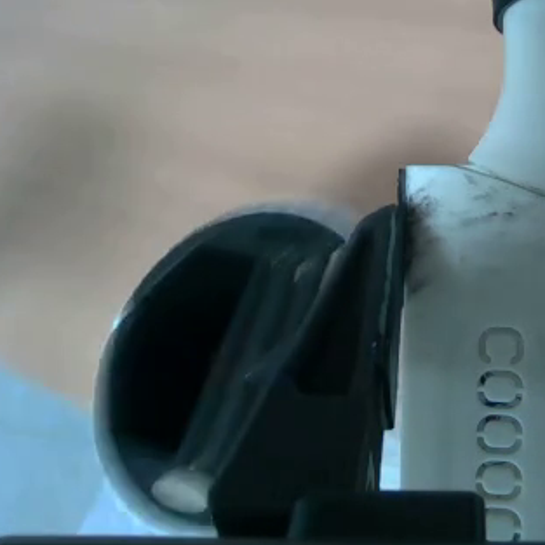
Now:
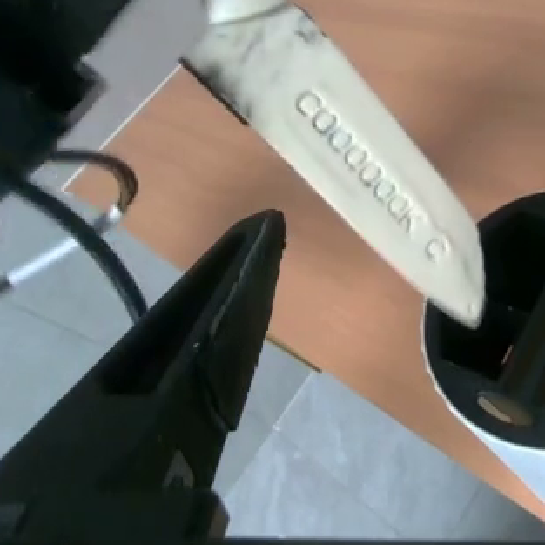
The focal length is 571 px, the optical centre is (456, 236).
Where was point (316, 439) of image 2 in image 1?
hidden
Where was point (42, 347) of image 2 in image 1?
out of view
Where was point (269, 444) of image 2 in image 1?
hidden
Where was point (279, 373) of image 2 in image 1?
hidden
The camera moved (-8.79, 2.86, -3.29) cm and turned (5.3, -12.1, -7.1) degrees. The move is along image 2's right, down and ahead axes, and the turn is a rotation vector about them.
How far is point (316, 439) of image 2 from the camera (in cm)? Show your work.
In image 1: hidden, so can't triangulate
Depth by eye: about 150.0 cm
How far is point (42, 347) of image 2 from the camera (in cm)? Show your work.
In image 1: out of view, so can't triangulate
Depth by eye: about 102.3 cm
